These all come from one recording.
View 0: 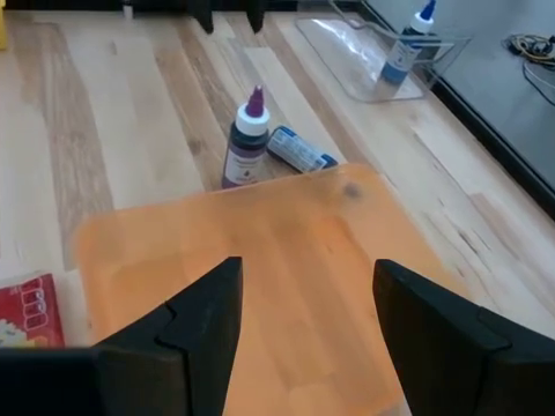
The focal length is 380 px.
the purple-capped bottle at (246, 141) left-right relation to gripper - left
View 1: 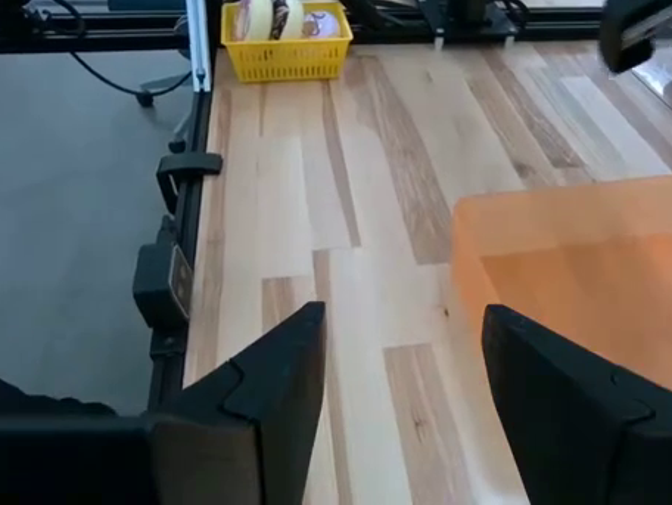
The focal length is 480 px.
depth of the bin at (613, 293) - 40.2 centimetres
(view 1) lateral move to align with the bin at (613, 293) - right: 20.3 centimetres
